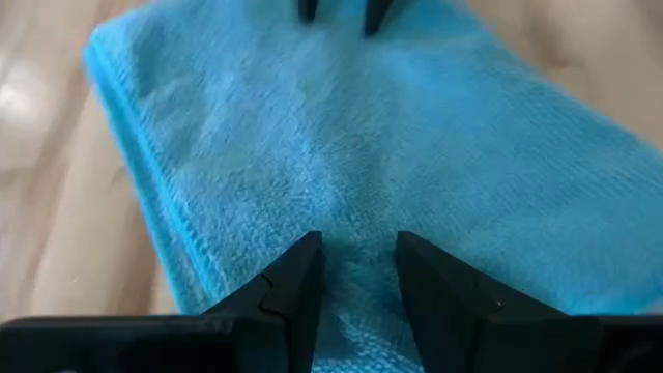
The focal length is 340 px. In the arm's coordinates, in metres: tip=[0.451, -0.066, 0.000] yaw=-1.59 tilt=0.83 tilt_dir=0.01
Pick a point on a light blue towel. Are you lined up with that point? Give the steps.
Light blue towel: at (297, 128)
Spot straight below the gripper: (364, 253)
Offset right in the picture ≈ -0.025 m
Offset up in the picture ≈ 0.051 m
Picture right, in the arm's axes = (cos(yaw), sin(yaw)) = (cos(-1.59), sin(-1.59)) = (-0.019, -1.000)
Picture up, in the arm's axes = (-sin(yaw), cos(yaw)) = (1.000, -0.019)
Move = offset right × picture right + offset up × picture up = -0.025 × (-0.019, -1.000) + 0.051 × (1.000, -0.019) = (0.051, 0.024) m
Goal = tip + move = (0.451, -0.066) + (0.051, 0.024) = (0.502, -0.042) m
Distance to move = √(0.051² + 0.024²) = 0.056 m
Lined up (within 0.02 m)? 0.056 ≥ 0.02, so no
